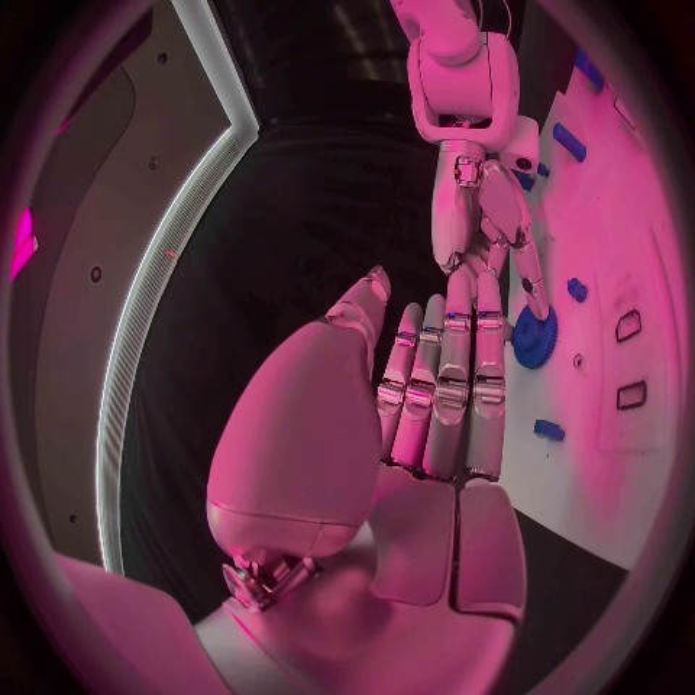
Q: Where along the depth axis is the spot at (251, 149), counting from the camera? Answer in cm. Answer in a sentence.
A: From the lens, the spot at (251, 149) is about 113.1 centimeters away.
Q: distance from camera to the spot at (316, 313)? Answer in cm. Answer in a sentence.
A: The spot at (316, 313) has a depth from the camera of 63.1 centimeters.
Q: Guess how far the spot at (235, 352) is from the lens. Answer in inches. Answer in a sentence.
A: The distance from the camera to the spot at (235, 352) is 25.5 inches.
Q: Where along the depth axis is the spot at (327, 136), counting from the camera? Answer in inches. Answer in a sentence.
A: The spot at (327, 136) appears at a camera distance of 37.6 inches.
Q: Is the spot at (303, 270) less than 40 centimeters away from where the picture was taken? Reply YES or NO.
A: NO
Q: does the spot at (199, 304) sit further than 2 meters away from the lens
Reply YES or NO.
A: NO
